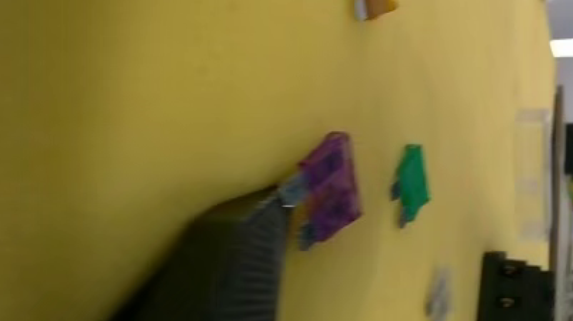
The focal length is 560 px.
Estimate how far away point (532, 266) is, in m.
0.26
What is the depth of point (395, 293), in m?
0.15
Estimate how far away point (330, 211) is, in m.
0.10
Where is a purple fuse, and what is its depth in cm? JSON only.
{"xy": [327, 170], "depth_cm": 10.3}
